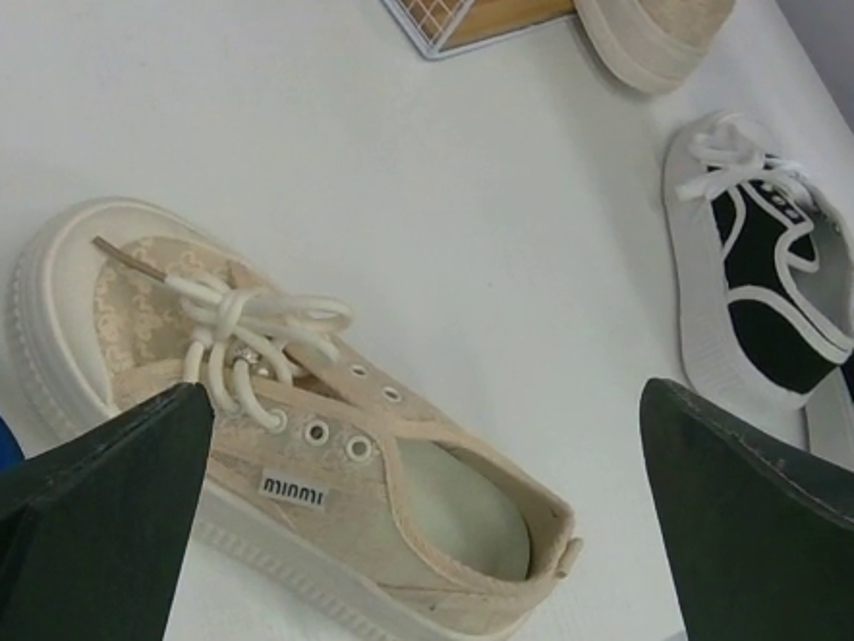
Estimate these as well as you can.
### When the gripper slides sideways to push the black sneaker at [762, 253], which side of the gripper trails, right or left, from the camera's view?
left

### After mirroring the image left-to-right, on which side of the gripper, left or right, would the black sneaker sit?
left

